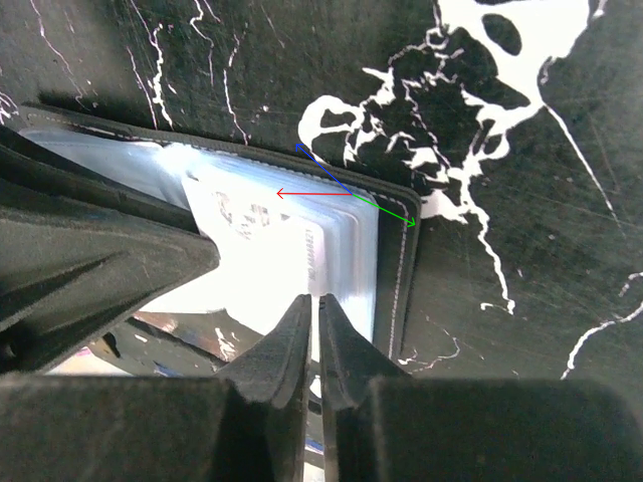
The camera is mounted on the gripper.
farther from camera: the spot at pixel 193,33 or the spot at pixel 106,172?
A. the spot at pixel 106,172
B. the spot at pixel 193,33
A. the spot at pixel 106,172
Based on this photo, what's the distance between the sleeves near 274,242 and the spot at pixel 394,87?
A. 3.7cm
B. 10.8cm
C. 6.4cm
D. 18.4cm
C. 6.4cm
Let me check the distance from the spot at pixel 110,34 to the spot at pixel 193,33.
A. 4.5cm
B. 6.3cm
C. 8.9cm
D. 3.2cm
D. 3.2cm
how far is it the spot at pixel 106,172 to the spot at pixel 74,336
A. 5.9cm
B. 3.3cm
A. 5.9cm
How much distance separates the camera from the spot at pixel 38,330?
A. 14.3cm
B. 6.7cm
A. 14.3cm
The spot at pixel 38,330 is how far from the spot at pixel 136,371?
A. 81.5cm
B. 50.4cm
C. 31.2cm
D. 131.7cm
C. 31.2cm
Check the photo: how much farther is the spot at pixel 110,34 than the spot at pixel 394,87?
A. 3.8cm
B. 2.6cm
B. 2.6cm
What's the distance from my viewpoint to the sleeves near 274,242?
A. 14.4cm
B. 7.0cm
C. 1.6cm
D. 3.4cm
A. 14.4cm
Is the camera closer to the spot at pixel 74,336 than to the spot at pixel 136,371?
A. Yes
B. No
A. Yes
